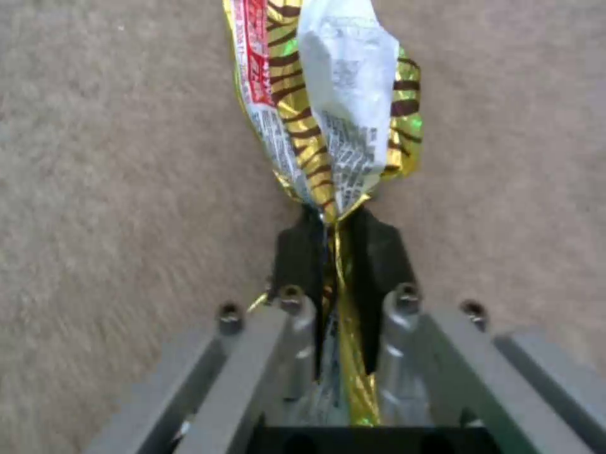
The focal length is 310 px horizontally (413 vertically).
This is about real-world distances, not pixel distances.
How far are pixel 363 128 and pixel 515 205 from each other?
0.088 meters

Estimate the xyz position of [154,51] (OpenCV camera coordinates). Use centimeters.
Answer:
(-6.4, -5.8, 13.1)

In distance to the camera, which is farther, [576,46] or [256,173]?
[576,46]

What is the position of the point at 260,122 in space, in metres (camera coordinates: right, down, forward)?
(-0.017, -0.031, 0.118)

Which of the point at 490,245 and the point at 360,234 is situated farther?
the point at 490,245

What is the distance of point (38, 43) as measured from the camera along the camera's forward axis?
0.125m

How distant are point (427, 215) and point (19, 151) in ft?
0.545

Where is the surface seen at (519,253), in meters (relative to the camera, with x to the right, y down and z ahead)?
(0.099, 0.008, 0.140)

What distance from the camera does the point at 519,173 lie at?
14.7 centimetres

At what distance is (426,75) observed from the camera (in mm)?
148

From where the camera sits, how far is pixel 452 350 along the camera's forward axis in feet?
0.225

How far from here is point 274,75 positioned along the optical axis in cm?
11.7

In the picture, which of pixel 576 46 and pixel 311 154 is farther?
pixel 576 46

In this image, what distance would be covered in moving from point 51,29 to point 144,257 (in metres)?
0.084

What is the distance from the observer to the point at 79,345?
10.9 cm

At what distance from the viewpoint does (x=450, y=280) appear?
13.3cm

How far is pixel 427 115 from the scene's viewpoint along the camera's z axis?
0.475ft

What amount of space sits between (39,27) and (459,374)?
6.98 inches

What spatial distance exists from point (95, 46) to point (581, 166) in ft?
0.753

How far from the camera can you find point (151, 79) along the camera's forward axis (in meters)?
0.129

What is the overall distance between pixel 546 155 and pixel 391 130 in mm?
95
